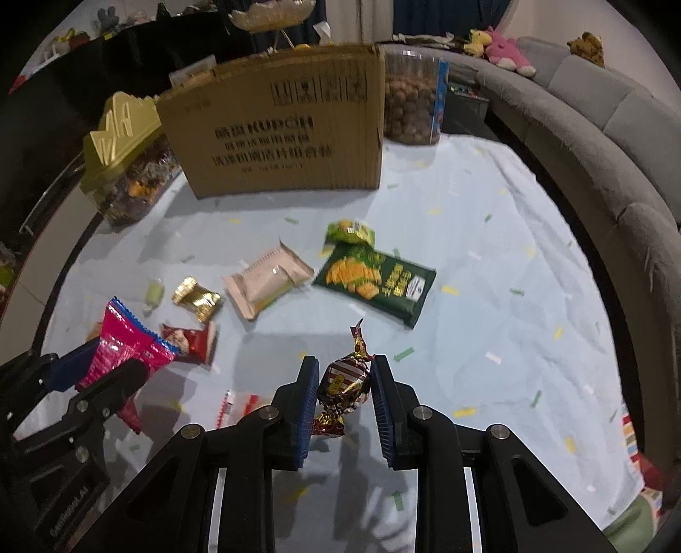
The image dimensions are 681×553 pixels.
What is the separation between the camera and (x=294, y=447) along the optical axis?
0.219 feet

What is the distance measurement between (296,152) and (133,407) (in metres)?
0.256

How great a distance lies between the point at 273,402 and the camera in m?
0.088

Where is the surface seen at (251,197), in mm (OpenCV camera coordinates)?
(-108, -111, 278)

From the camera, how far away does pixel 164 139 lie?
0.287 meters

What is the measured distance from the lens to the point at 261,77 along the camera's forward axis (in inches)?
6.18

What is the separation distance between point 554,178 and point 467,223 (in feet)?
3.166

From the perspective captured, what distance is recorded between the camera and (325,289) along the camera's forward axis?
8.13 inches

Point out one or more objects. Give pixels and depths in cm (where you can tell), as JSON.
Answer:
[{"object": "light blue cloth", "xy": [490, 255], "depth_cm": 21.7}, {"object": "grey sofa", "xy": [617, 141]}, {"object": "beige packet", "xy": [264, 283], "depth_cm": 18.6}, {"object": "striped foil-wrapped candy", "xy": [345, 383], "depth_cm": 10.9}, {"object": "green cracker packet", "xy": [377, 283], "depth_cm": 19.4}, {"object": "red packet", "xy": [190, 340], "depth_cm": 16.9}]

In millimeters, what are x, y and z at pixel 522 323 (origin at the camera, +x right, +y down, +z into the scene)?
(147, 25, 180)

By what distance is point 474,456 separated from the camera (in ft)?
0.207

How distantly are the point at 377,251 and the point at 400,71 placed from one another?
0.258 m

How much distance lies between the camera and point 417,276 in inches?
7.63

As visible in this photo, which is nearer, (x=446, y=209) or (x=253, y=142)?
(x=253, y=142)

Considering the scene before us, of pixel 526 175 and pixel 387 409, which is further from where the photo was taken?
pixel 526 175

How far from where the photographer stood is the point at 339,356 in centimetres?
17.8

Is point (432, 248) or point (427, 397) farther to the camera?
point (432, 248)

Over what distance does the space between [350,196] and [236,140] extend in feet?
0.447
